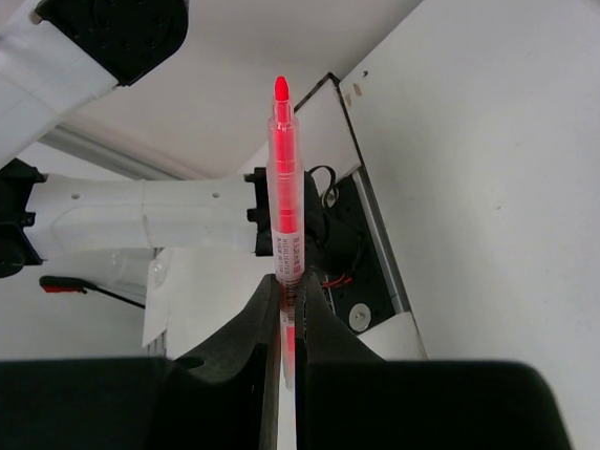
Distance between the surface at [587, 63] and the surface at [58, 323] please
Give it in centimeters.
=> Straight line: 122.9 centimeters.
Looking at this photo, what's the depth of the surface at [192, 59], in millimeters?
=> It's about 587 millimeters away.
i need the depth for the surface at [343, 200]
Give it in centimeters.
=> The depth is 52.6 centimeters.
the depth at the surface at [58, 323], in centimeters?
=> The depth is 109.8 centimeters.
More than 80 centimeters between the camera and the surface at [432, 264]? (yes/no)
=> No.
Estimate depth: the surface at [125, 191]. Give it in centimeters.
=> 36.2 centimeters from the camera.
